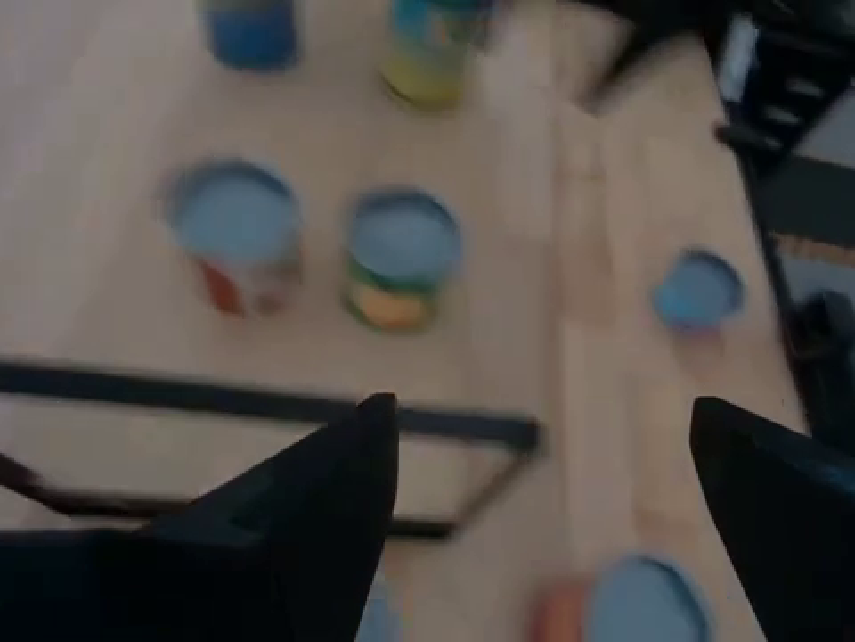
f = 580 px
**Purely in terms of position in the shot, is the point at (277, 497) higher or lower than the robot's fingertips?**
lower

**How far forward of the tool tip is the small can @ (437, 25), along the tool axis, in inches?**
13.2

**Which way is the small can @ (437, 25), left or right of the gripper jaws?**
left

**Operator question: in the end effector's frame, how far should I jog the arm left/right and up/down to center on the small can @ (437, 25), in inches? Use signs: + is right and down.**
-2.2, -4.5

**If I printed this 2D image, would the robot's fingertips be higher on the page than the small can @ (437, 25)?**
no

